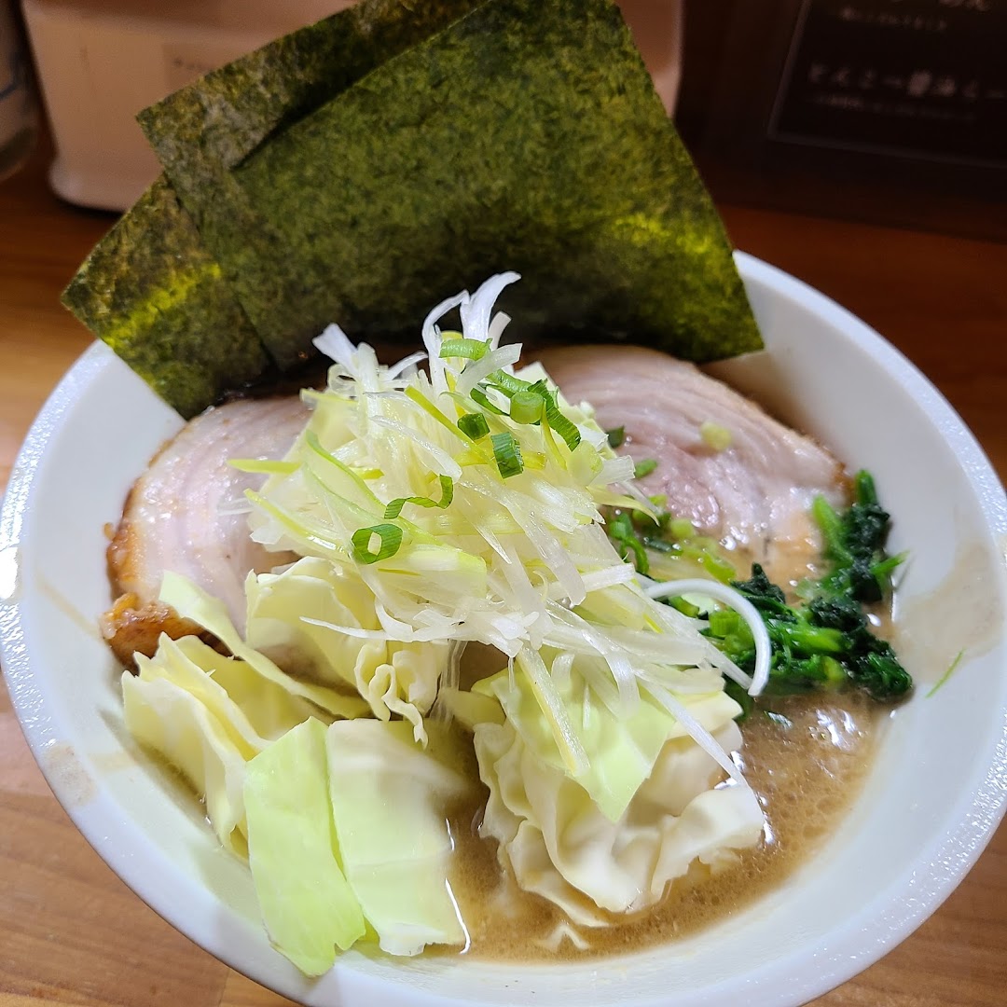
Distance between the boiled cabbage leaf near <604, 728> and the pale green cabbage near <398, 829> please
Approx. 0.040m
How far into the scene is the boiled cabbage leaf near <604, 728>, counting from the camera?
Approx. 0.240m
From end to end, how long is the pale green cabbage near <398, 829>?
Approx. 0.041m
